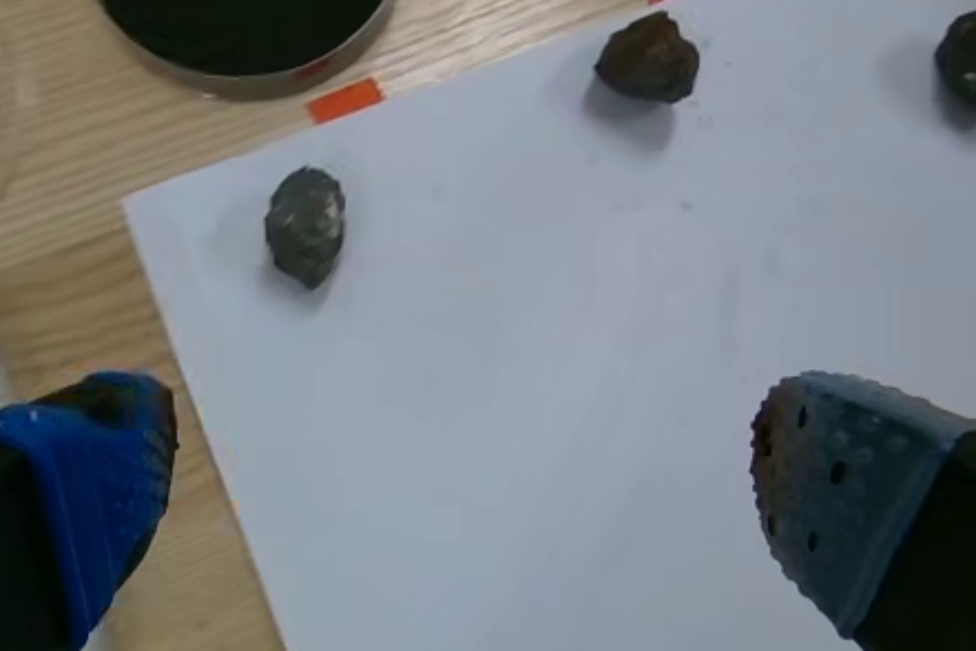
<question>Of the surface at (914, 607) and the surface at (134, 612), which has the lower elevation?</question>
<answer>the surface at (134, 612)</answer>
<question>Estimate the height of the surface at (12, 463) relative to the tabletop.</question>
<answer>about 13.3 cm</answer>
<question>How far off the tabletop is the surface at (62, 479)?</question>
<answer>about 12.8 cm</answer>
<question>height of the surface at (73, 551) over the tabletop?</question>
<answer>about 12.3 cm</answer>
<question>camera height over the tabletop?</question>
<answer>about 22.4 cm</answer>
